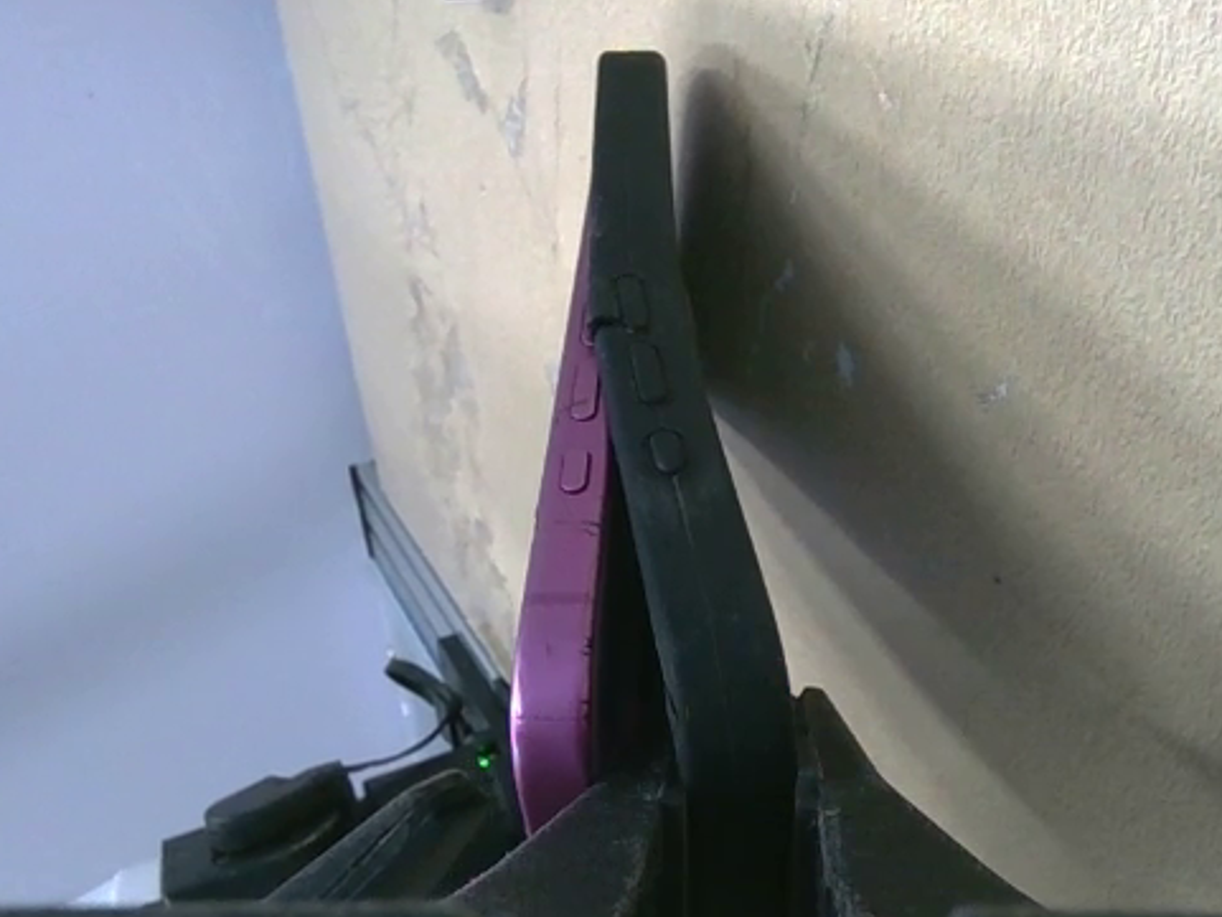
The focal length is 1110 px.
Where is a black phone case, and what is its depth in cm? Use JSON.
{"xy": [715, 631], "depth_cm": 10.7}
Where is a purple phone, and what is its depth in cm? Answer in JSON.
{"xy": [557, 618], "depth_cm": 11.1}
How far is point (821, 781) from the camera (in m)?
0.11
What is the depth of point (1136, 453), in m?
0.14
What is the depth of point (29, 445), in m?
0.59
